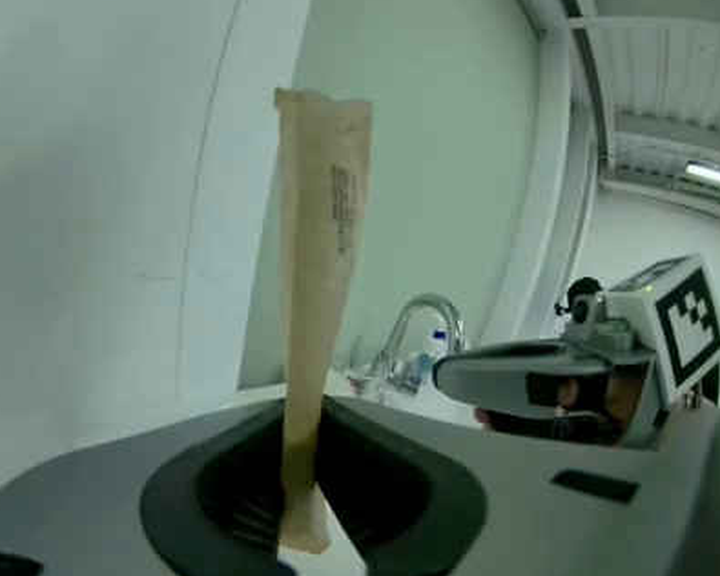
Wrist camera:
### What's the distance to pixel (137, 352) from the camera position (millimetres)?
approx. 267 millimetres

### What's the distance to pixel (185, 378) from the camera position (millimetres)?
approx. 322 millimetres

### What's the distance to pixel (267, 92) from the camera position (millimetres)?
approx. 273 millimetres

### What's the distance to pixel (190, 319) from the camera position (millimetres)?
approx. 304 millimetres

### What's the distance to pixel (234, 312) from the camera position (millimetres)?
approx. 344 millimetres

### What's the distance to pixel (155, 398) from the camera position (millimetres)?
approx. 300 millimetres

